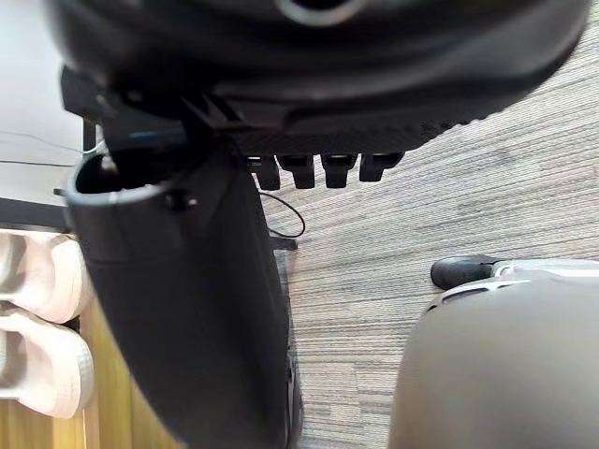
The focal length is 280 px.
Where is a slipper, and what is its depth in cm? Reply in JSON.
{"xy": [47, 364], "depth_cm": 26.8}
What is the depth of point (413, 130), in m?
0.061
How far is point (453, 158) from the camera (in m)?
0.563
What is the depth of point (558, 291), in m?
0.111
